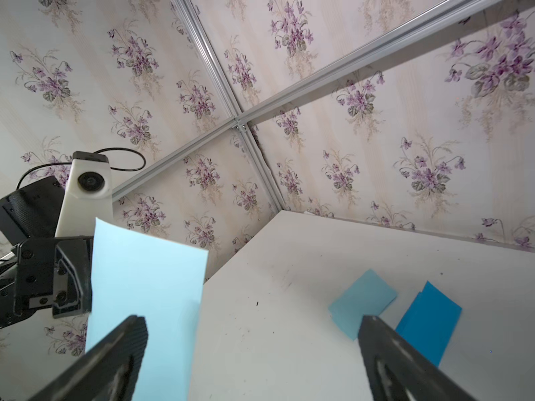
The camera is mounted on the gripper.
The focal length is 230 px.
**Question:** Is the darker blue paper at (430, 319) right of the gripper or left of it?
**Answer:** right

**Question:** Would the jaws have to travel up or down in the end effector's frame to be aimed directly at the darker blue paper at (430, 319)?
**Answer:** down

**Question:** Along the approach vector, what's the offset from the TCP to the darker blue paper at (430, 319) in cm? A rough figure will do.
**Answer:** 17 centimeters

